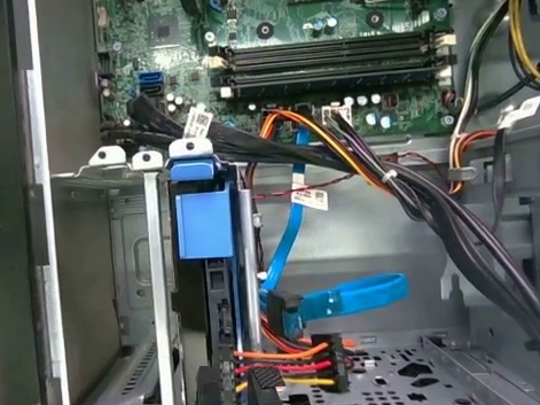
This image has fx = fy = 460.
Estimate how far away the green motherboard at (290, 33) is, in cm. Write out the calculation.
Real size ≈ 23.6 cm
Endpoints: (98, 33), (445, 33)
Size in the image = 445 - 98 = 347 px
Depth = focal length · real size / size in the image = 460 · 23.6 / 347 = 31.3 cm
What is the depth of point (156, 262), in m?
0.187
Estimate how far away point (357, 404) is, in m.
0.244
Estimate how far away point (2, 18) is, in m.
0.170
